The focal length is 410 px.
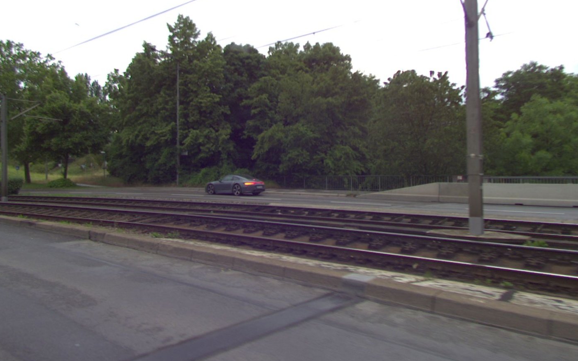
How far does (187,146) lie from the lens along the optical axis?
3372cm

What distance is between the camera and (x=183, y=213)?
14.3 m

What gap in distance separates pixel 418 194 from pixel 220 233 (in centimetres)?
1314

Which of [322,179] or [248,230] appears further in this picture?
[322,179]

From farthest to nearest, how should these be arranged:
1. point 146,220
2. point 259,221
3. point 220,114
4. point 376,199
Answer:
point 220,114, point 376,199, point 146,220, point 259,221

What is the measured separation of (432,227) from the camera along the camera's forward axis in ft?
33.6

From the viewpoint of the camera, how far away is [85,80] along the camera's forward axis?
4442 cm

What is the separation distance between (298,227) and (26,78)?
48.6m

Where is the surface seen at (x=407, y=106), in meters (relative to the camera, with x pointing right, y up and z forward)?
(7.41, 4.50, 26.00)

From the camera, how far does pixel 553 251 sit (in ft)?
22.1

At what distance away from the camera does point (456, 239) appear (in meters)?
8.14

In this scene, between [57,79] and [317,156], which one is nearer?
[317,156]

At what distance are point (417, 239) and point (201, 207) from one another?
11.1 meters

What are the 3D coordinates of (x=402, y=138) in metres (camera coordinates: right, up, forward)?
(7.73, 2.83, 28.46)

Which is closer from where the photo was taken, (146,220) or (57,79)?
(146,220)

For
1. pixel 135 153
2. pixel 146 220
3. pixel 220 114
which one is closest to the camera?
pixel 146 220

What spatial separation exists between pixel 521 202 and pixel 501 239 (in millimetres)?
11567

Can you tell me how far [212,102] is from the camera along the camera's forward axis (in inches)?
1344

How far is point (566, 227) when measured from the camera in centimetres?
987

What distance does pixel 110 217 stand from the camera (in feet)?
45.2

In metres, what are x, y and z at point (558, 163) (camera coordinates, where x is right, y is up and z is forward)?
(14.67, 0.91, 22.97)

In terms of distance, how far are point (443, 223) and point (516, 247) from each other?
4.55 m

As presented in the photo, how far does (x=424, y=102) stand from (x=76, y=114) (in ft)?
111
